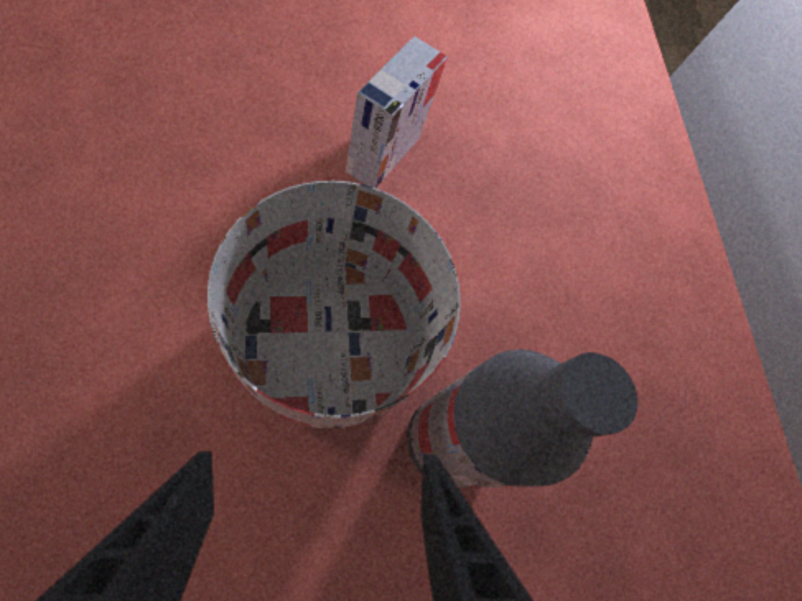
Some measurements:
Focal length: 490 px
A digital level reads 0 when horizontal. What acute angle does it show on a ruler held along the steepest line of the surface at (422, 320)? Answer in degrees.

~84°

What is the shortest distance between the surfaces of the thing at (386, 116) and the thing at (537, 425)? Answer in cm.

~18.7 centimeters

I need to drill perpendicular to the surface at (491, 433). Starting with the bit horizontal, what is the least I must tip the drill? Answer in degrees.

~25°

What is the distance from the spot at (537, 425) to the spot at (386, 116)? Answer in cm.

~24.2 centimeters

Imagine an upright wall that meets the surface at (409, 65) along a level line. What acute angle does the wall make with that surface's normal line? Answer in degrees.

~0°

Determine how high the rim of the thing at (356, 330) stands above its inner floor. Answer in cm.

~10.7 centimeters

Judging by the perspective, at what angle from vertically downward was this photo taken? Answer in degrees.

~23°

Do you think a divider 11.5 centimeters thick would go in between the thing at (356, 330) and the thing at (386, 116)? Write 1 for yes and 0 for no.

0

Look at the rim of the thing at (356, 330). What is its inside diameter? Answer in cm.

~14.0 centimeters

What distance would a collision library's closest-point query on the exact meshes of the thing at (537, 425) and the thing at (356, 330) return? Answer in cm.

~1.4 centimeters

